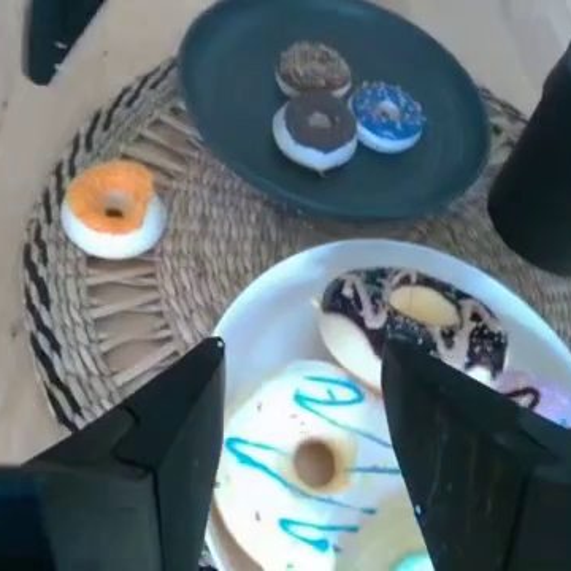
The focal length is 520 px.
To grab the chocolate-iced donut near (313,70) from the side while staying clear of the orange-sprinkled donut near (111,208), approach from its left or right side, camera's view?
right
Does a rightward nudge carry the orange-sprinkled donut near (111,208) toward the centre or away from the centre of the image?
toward the centre
